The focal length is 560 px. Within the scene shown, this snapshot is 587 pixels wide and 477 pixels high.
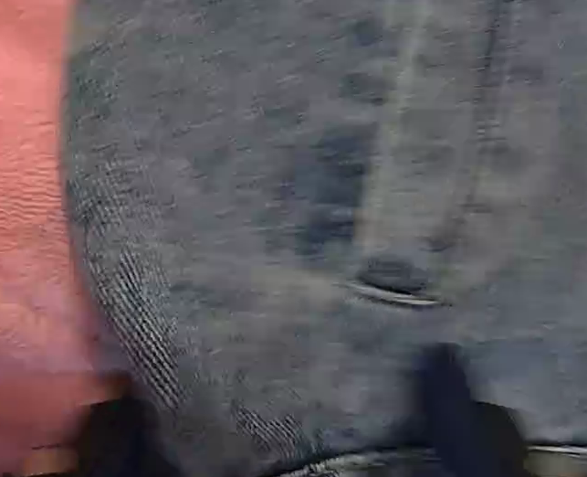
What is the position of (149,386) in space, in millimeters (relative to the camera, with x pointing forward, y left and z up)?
(100, 26, -27)

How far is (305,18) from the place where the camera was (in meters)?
0.110

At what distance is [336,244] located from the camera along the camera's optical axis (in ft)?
0.362

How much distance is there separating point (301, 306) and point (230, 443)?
0.030m

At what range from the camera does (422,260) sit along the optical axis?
114mm

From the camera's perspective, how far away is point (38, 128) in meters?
0.098

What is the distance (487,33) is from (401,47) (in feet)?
0.077

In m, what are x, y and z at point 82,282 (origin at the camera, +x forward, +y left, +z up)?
(0.098, 0.038, -0.008)

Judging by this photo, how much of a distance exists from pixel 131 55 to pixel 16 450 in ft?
0.260

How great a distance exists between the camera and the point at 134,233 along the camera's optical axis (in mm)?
101

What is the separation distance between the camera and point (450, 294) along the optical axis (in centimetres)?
11.6

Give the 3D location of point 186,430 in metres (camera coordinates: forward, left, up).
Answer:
(0.101, 0.020, -0.036)

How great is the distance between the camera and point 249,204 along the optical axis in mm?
107

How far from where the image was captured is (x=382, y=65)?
0.114 metres

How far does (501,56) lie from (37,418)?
0.125 metres

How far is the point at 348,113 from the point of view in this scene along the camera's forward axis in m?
0.111

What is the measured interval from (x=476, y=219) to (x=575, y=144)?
3.5cm

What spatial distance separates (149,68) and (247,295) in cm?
4.7

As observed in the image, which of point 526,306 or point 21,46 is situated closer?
point 21,46
